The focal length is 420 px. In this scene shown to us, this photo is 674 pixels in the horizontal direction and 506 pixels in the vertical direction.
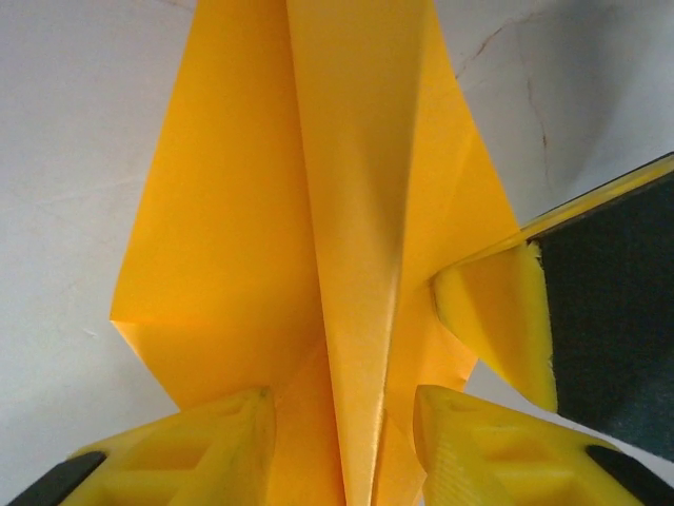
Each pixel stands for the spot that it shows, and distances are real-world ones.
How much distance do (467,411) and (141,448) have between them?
0.185 feet

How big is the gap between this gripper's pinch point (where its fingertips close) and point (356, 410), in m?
0.005

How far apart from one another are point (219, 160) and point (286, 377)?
0.056 meters

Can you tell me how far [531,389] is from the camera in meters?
0.083

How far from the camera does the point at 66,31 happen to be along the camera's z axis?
0.267ft

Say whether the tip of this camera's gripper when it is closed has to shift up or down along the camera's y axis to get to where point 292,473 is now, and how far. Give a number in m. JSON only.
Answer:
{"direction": "down", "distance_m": 0.023}

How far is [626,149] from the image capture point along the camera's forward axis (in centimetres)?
13.7

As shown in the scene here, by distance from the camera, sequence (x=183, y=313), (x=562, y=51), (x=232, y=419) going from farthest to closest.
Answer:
(x=562, y=51)
(x=183, y=313)
(x=232, y=419)

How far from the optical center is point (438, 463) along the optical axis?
75mm

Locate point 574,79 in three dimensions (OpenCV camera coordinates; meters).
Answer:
(0.072, -0.053, 0.125)

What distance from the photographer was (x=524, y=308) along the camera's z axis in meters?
0.080

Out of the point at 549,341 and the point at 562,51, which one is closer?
the point at 549,341

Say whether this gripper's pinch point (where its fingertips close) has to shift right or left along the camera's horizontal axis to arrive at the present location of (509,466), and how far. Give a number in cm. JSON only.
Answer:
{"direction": "right", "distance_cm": 2.3}

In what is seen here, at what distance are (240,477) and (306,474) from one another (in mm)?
47

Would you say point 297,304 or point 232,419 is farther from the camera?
point 297,304

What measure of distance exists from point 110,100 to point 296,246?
0.051 meters

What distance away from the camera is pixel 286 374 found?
105 millimetres

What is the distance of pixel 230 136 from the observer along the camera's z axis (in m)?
0.094

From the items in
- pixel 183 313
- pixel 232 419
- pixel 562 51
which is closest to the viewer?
pixel 232 419

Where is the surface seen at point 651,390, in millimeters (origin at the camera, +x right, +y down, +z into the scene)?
(55, 24, 71)

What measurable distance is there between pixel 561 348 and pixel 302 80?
0.252 ft

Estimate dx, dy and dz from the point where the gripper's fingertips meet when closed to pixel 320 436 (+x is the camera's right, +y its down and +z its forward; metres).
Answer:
(-0.006, 0.013, 0.013)

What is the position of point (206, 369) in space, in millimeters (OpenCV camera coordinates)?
(-31, 28, 99)

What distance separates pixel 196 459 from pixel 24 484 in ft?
0.176

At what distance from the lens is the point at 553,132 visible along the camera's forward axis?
0.126 meters

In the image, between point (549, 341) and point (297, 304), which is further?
point (297, 304)

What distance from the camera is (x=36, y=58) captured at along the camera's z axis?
3.17 inches
